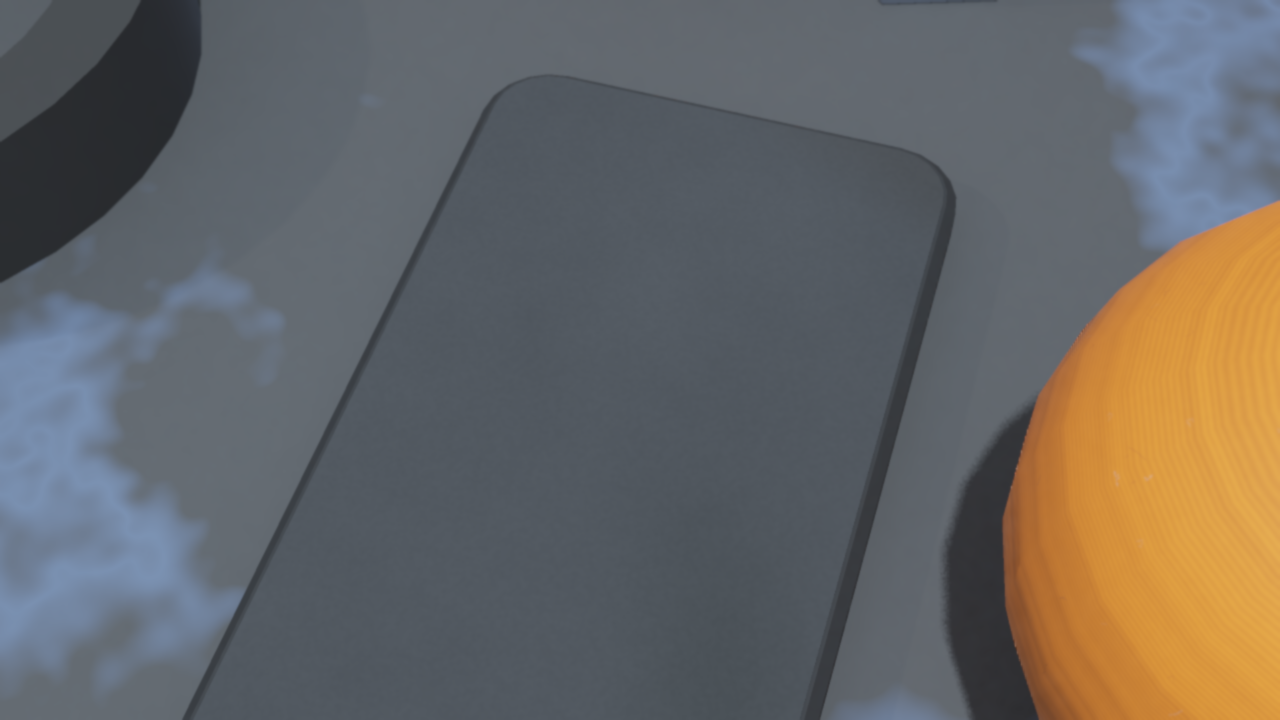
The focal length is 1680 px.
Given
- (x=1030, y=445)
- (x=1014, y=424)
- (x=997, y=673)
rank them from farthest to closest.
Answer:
(x=1014, y=424) → (x=997, y=673) → (x=1030, y=445)

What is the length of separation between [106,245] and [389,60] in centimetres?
5.3

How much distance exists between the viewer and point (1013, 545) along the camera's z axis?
0.173m

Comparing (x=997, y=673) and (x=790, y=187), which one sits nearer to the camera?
(x=997, y=673)

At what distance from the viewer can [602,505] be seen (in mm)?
211

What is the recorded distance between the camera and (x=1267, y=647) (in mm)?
142

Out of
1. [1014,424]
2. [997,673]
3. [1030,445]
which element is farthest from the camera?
[1014,424]

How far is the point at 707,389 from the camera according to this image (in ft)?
0.723

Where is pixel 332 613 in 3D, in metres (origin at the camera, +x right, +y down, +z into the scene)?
(-0.037, 0.031, 0.203)

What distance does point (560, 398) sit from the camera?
0.220 metres

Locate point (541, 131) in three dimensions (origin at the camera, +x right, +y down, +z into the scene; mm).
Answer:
(-14, -33, 247)

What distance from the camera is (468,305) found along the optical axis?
0.751ft

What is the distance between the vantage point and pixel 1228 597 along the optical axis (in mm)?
144

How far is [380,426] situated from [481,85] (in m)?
0.069

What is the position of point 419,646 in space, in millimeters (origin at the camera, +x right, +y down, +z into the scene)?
(-26, 34, 200)

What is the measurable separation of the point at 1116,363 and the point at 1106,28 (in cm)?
12.1

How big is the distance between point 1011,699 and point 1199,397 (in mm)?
65

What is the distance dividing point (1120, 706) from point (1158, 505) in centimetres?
1.9

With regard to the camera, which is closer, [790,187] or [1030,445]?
[1030,445]

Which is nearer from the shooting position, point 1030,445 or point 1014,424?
point 1030,445

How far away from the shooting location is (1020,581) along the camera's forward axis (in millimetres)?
169

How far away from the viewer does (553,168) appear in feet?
0.795

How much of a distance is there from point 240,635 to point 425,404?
3.8 centimetres
